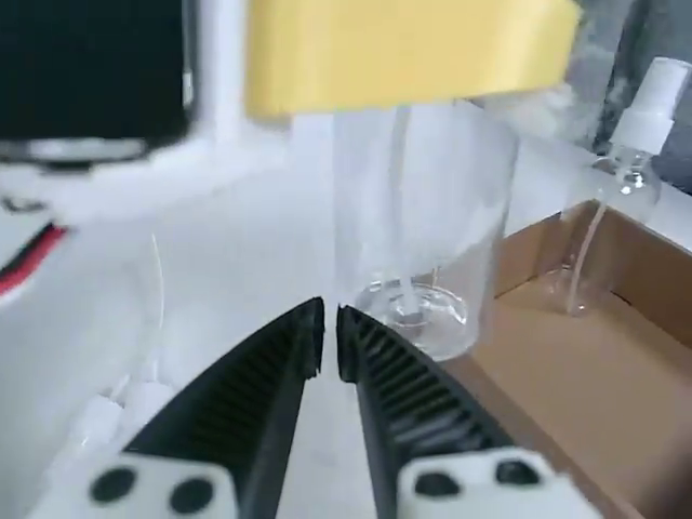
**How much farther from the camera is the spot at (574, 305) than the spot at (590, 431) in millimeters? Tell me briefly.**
Approximately 61 millimeters.

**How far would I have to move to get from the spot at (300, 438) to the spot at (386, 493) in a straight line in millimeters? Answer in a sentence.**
The distance is about 182 millimeters.

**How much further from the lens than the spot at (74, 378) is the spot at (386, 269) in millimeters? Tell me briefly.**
Roughly 83 millimeters.

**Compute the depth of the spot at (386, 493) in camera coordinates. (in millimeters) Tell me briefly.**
Approximately 83 millimeters.

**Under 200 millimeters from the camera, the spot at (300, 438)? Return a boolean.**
false

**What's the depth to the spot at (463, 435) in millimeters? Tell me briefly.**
Close to 89 millimeters.

